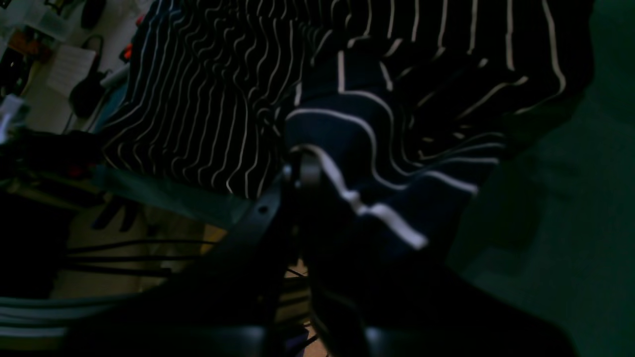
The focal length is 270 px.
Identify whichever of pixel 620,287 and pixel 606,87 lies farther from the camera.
pixel 606,87
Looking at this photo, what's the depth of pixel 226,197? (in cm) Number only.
32.6
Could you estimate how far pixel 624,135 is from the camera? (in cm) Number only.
18.5
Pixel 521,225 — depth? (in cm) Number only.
19.5
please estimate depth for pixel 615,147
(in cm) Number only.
18.5
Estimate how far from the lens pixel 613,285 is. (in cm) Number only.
16.8
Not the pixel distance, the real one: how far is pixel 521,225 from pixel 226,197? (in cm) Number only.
28.8
